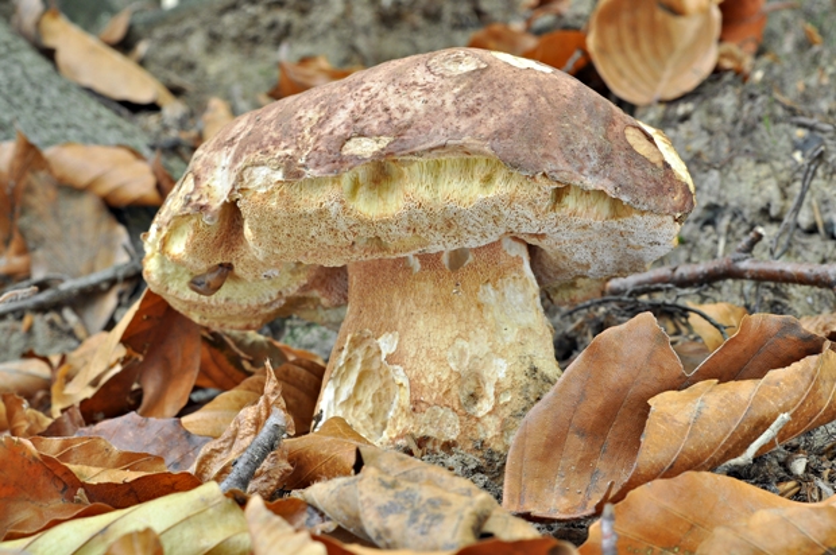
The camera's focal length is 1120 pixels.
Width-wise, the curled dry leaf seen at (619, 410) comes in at 3.7 centimetres.
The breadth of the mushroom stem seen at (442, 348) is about 5.5 centimetres.
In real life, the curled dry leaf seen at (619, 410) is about 7.9 centimetres long.
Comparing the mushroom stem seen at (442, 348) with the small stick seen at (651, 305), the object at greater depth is the small stick.
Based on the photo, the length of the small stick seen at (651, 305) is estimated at 5.1 centimetres.
